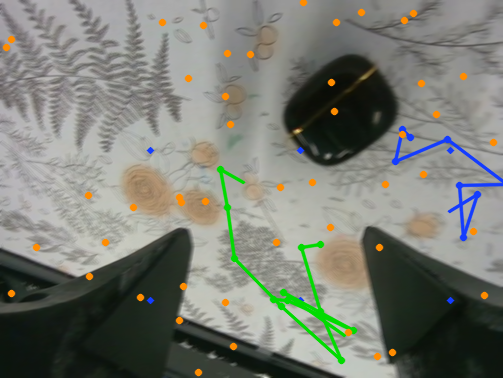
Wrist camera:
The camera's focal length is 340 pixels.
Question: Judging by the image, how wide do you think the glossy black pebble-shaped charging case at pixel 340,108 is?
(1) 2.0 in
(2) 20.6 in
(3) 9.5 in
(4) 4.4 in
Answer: (1)

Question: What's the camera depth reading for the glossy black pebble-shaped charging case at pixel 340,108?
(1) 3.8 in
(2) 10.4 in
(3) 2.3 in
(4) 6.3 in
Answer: (4)

